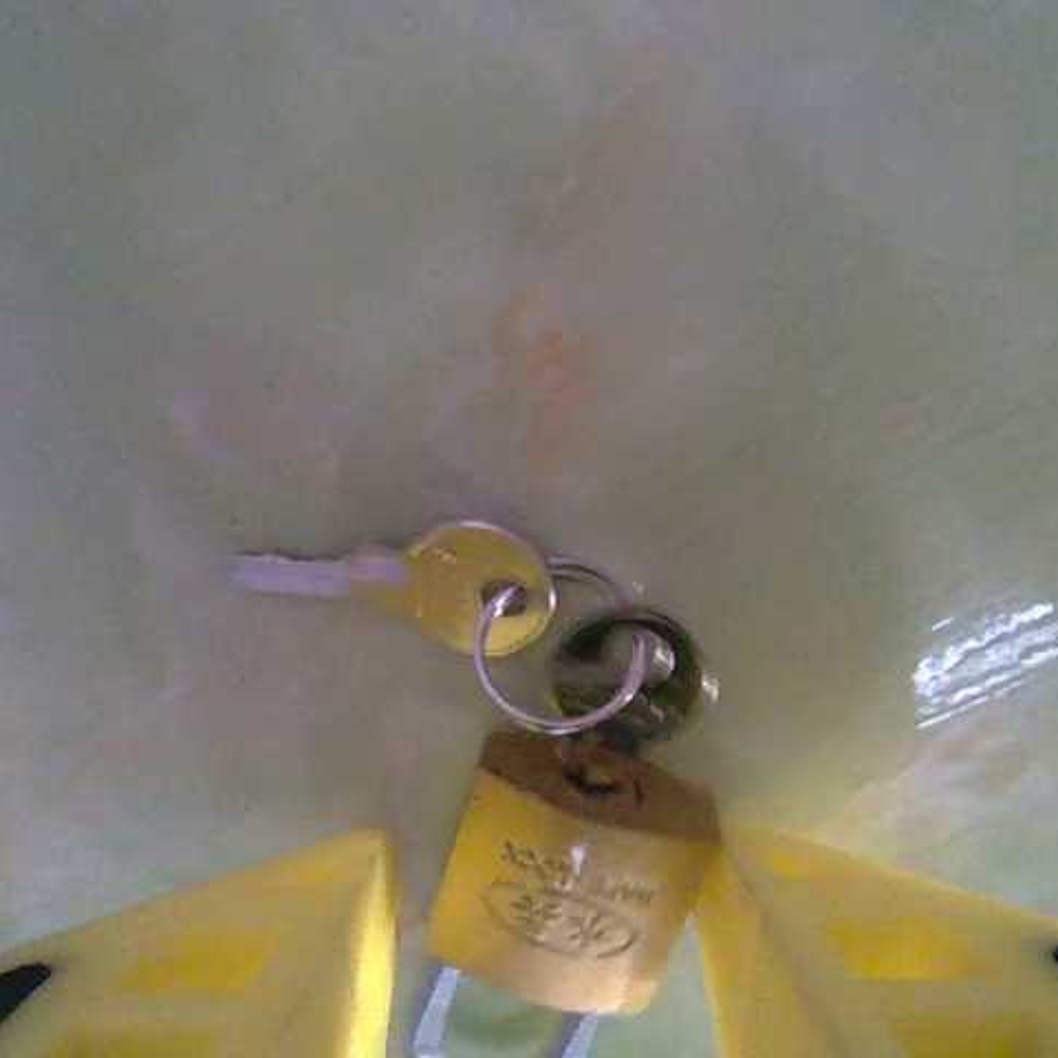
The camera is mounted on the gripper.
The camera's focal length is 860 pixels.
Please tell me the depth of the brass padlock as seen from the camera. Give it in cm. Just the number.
8.2

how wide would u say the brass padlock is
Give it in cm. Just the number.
2.5

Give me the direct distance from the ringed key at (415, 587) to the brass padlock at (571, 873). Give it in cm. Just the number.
3.1

